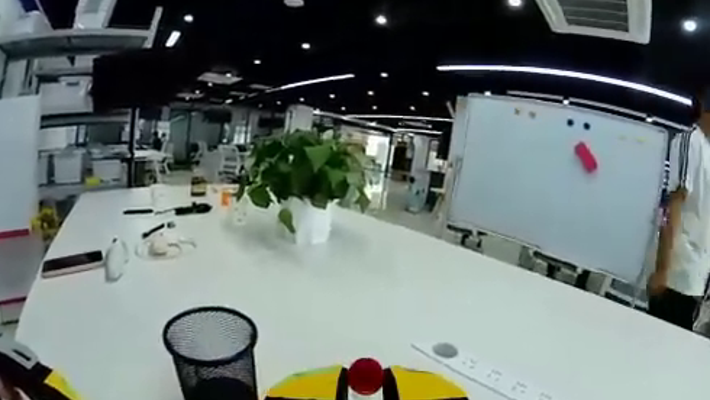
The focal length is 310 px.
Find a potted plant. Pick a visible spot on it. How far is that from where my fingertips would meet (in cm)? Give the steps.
Where the fingertips would meet: at (381, 358), depth: about 12.8 cm
Potted plant: at (302, 168), depth: about 70.2 cm
Forward = object depth - fingertip depth = 70.2 - 12.8 = 57.4 cm
Right of the fingertips: about -13.7 cm
Down from the fingertips: about -20.8 cm
Total distance = sqrt(forward^2 + right^2 + down^2) = sqrt(57.4^2 + (-13.7)^2 + (-20.8)^2) = 62.6 cm
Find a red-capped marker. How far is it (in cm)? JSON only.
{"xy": [367, 374], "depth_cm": 10.5}
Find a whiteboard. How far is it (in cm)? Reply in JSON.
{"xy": [525, 189], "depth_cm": 109.3}
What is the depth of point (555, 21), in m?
1.678
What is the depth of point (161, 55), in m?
1.374
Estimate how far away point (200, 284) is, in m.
0.518
